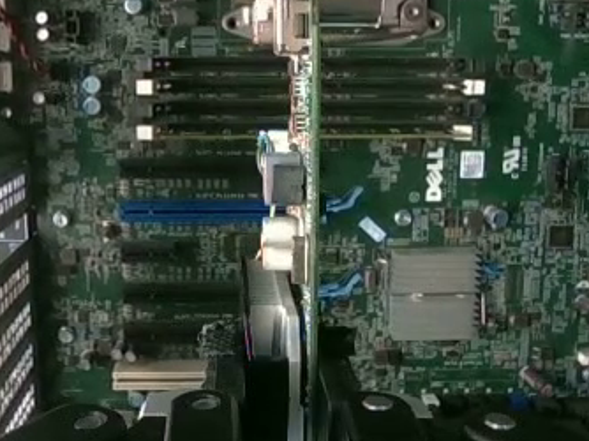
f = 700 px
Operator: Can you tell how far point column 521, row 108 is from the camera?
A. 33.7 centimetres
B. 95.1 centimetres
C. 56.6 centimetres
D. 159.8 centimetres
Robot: A. 33.7 centimetres
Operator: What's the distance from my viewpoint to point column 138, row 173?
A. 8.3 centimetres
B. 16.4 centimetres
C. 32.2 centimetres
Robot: C. 32.2 centimetres
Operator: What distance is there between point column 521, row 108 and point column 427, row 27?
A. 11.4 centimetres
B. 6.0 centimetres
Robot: B. 6.0 centimetres
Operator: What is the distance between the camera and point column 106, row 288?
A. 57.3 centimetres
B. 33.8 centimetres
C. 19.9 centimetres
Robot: B. 33.8 centimetres
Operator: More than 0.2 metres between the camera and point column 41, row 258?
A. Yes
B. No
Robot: A. Yes
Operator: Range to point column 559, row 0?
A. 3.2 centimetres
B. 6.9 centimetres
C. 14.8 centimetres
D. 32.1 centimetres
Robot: D. 32.1 centimetres
